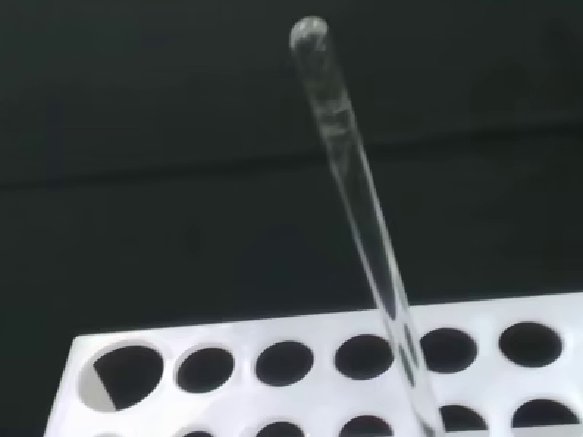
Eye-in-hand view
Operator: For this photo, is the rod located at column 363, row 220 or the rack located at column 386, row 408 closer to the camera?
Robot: The rod
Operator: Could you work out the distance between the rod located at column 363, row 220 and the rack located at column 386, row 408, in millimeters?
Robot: 108 millimeters
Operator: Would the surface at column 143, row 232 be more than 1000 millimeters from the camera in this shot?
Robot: No
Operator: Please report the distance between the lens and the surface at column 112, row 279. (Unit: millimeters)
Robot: 493 millimeters
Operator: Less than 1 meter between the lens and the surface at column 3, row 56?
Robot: Yes
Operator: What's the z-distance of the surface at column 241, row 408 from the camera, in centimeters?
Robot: 30.8 centimeters
